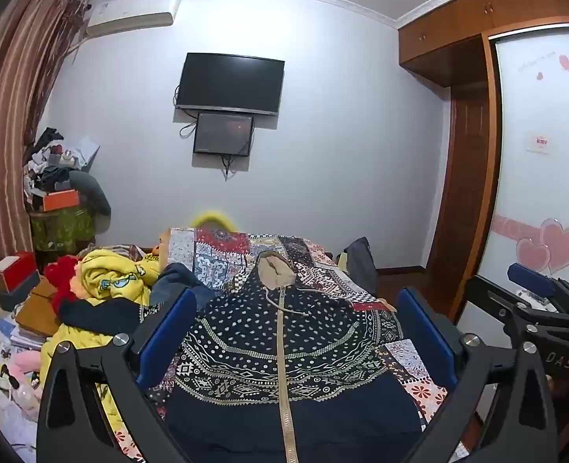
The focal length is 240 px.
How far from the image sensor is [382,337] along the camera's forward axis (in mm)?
500

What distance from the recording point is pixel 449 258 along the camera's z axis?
185.5cm

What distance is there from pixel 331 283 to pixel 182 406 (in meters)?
0.67

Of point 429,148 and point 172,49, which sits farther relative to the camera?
point 429,148

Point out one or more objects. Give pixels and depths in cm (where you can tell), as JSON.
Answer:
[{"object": "dark navy hooded jacket", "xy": [287, 344], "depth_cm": 46.8}, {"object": "patchwork bedspread", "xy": [256, 249]}, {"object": "wardrobe", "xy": [473, 163], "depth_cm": 155.0}, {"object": "cluttered stand", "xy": [61, 202]}]

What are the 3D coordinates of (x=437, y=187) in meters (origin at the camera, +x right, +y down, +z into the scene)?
(1.522, -0.424, 2.025)

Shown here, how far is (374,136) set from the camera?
1740mm

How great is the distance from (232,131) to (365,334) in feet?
4.58

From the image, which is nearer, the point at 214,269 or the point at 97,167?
the point at 214,269

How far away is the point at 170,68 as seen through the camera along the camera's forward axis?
1.26 meters

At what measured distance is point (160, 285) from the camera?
627mm

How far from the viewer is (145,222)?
1.54m

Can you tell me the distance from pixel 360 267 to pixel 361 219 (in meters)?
0.41

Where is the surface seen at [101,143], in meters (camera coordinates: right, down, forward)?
(-1.341, -0.614, 1.285)

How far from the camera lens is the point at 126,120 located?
1298mm

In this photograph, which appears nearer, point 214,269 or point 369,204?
point 214,269

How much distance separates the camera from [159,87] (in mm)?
1291

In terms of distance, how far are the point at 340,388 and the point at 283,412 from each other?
10.2 cm
